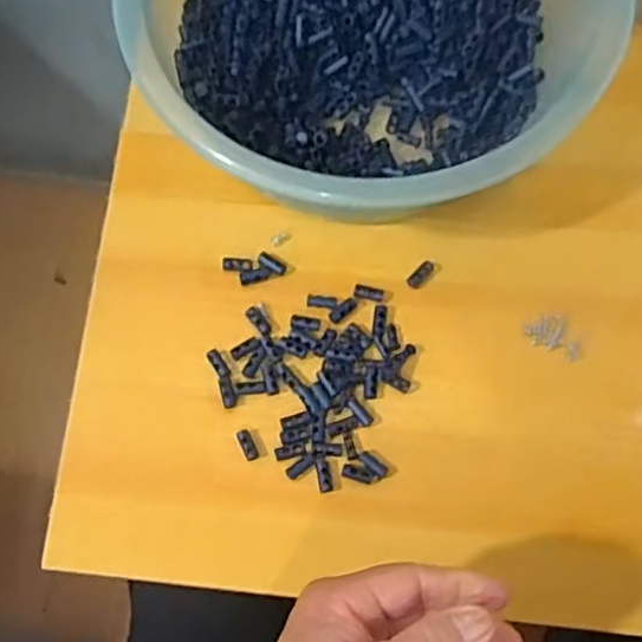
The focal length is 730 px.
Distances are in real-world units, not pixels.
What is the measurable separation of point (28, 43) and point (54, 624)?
2.170 feet

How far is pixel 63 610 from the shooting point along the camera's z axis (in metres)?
0.834

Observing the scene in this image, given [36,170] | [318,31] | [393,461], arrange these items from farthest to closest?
[36,170]
[318,31]
[393,461]

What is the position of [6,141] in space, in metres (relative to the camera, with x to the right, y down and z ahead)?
(-0.408, -0.219, 0.977)

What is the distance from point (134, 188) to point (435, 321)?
0.207 m

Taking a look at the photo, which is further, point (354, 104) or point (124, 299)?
point (354, 104)

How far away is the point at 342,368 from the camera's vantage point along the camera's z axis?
1.438 feet

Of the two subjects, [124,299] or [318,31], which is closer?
[124,299]

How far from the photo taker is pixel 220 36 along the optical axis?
0.492 m

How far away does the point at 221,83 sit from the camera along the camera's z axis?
474 millimetres

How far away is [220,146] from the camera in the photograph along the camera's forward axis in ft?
1.340

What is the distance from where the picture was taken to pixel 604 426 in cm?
43.6

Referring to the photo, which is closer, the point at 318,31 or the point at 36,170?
the point at 318,31

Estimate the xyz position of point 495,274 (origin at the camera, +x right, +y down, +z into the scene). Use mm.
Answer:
(105, -22, 472)

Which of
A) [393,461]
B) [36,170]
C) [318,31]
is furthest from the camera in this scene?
[36,170]

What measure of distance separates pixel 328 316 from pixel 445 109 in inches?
6.15

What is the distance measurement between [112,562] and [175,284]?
0.570ft

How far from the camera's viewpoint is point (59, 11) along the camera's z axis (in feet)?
2.632

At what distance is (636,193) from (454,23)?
0.508 ft

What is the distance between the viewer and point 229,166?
40.6 centimetres

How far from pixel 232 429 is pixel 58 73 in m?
0.604

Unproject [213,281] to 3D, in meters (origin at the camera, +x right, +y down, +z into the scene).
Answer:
(-0.068, -0.020, 0.461)

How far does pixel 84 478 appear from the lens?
1.323ft
